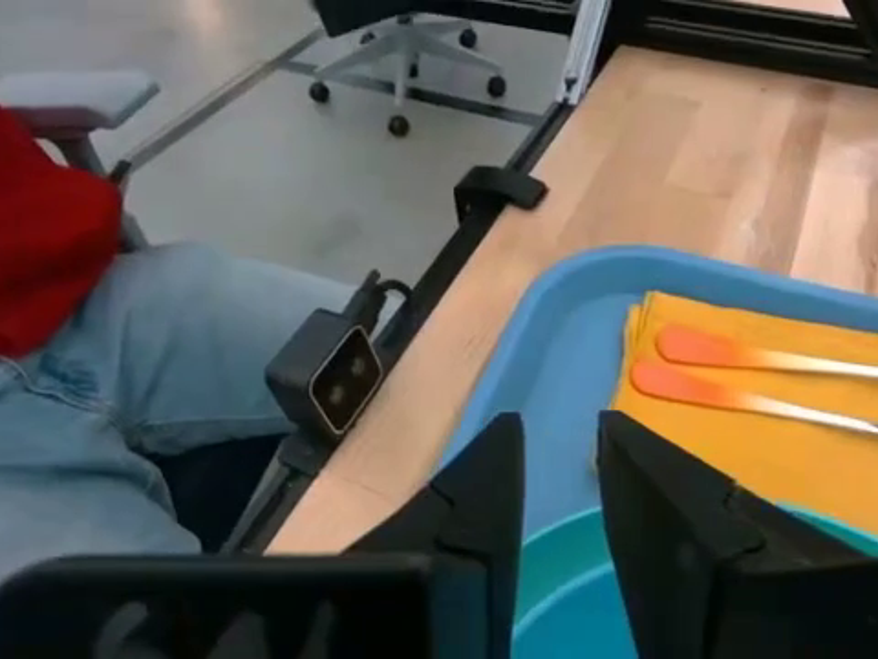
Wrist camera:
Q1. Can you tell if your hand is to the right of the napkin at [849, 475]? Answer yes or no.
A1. no

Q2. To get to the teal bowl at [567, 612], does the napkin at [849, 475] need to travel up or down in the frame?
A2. down

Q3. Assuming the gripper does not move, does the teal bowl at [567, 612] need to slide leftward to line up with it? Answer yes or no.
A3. yes

